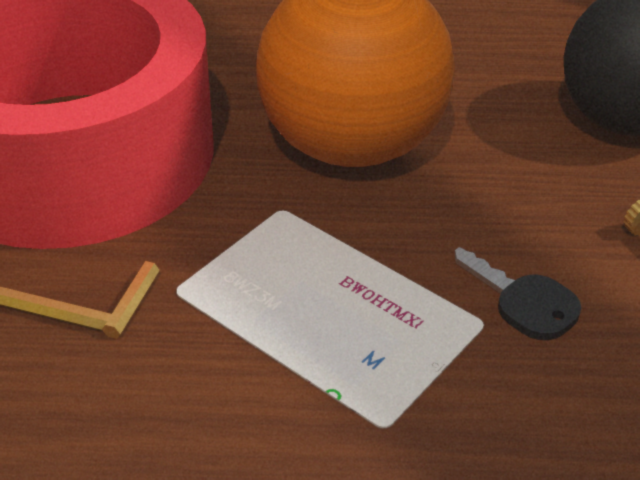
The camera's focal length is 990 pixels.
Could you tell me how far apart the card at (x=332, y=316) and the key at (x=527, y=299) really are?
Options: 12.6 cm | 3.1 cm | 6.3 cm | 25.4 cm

6.3 cm

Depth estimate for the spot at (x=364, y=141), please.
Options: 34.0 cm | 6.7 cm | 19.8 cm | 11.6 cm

34.0 cm

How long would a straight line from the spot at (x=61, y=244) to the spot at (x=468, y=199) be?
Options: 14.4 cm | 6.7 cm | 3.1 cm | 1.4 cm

14.4 cm

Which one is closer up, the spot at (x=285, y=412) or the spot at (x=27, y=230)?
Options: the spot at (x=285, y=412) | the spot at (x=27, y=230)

the spot at (x=285, y=412)

